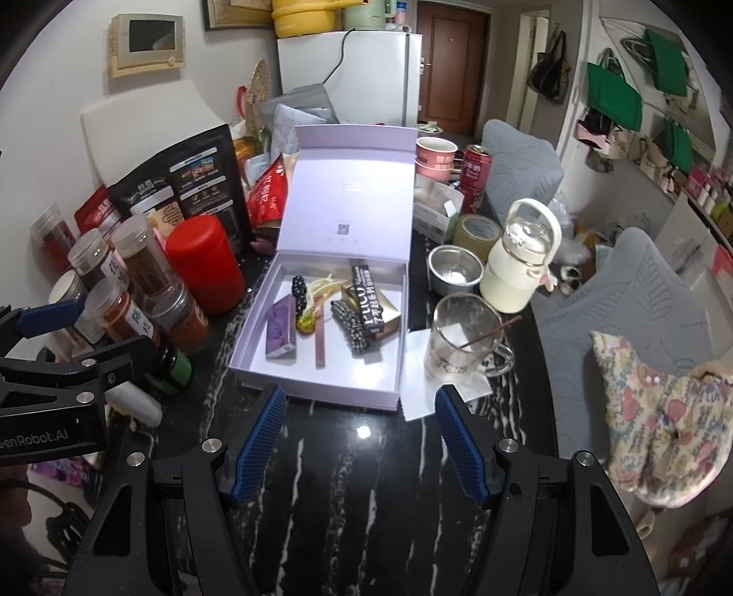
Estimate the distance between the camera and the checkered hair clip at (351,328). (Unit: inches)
15.5 inches

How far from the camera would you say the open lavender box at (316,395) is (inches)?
13.7 inches

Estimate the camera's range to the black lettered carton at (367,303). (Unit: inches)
15.2 inches

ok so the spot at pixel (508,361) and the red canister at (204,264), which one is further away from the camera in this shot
the red canister at (204,264)

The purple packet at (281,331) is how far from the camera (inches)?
15.3 inches

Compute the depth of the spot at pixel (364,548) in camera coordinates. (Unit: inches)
9.7 inches

